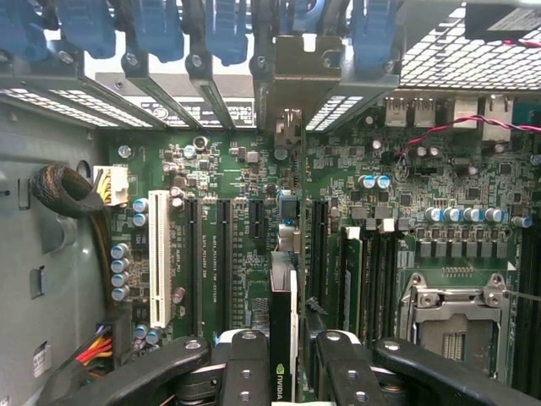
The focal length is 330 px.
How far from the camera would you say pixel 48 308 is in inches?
6.55

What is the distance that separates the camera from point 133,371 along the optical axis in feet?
0.280

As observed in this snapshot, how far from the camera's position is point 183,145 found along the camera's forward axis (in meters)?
0.213

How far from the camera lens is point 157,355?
0.303 ft

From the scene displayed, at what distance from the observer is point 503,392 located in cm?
7.8

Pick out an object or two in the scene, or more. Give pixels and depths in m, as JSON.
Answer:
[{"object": "capacitors", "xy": [374, 181], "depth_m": 0.212}, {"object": "gpu", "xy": [282, 318], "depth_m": 0.122}, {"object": "motherboard", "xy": [246, 168], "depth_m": 0.216}]

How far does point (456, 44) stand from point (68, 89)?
0.141m

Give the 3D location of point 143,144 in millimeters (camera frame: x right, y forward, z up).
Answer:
(-81, 212, 40)

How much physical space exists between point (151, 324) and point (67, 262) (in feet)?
0.206

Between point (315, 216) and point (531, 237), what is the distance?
147mm

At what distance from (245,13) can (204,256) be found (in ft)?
0.514

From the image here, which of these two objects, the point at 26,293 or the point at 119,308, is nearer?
the point at 26,293

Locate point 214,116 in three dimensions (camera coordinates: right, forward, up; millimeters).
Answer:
(-30, 178, 49)

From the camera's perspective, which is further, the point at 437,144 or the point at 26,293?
the point at 437,144

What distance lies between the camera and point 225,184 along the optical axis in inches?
8.50

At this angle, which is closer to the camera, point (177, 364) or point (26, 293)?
point (177, 364)

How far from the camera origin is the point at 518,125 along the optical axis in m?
0.213

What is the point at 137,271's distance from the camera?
0.218 m
